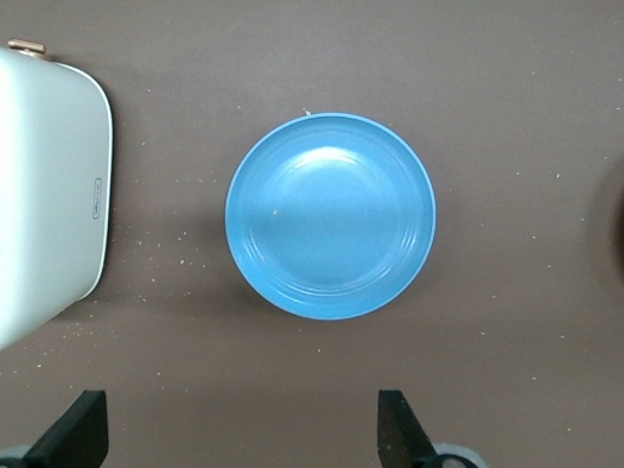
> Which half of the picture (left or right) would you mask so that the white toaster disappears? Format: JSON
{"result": "left"}
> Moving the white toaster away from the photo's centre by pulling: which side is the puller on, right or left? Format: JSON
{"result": "left"}
